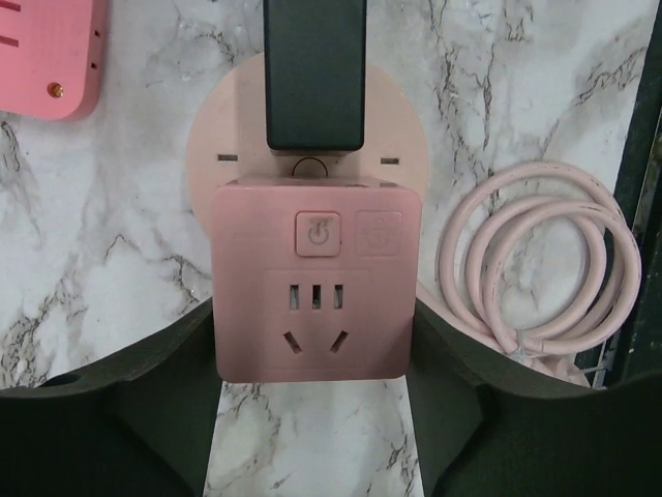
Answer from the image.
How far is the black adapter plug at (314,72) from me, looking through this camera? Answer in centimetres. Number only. 12.8
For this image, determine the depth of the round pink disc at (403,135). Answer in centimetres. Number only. 16.6
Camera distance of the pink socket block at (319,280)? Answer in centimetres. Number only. 11.2
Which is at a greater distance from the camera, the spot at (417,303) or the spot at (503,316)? spot at (503,316)
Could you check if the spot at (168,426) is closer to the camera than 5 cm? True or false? False.
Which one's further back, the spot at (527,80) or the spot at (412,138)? spot at (527,80)
